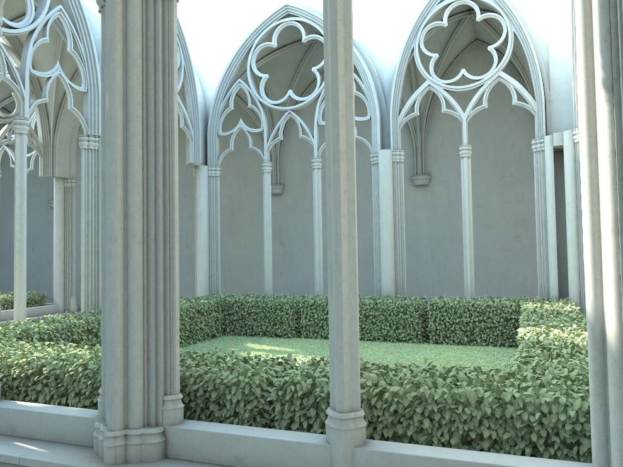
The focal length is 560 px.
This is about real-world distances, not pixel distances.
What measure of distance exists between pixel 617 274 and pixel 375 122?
381 inches

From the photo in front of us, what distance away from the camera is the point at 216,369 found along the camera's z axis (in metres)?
4.47

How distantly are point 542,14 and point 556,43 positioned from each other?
3.23 feet

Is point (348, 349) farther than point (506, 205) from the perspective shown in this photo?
No

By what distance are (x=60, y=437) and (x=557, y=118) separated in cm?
1042

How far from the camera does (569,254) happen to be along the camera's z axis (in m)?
10.4

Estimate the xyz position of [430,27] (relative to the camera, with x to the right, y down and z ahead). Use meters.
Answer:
(2.57, -4.45, 12.05)

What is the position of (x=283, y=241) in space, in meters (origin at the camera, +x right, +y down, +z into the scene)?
(-0.88, 0.27, 17.70)

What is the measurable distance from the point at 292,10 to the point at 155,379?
11.1 meters

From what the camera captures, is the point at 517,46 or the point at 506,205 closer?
the point at 517,46

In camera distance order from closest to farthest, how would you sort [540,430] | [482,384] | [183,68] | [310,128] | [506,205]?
[540,430] → [482,384] → [183,68] → [506,205] → [310,128]

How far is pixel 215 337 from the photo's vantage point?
1210 cm

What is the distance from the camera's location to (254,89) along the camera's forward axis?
13.5 metres

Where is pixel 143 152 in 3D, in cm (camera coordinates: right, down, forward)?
(-125, -61, 417)

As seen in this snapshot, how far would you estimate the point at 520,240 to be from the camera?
15170 mm

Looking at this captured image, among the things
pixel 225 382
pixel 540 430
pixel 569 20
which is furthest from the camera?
pixel 569 20

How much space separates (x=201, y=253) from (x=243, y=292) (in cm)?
482

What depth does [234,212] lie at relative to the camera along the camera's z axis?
1836 centimetres

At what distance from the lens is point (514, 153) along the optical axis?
15283mm

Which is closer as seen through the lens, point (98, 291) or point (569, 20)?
point (98, 291)

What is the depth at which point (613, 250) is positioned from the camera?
303cm

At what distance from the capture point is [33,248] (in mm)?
21516

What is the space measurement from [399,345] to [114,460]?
7.43 m
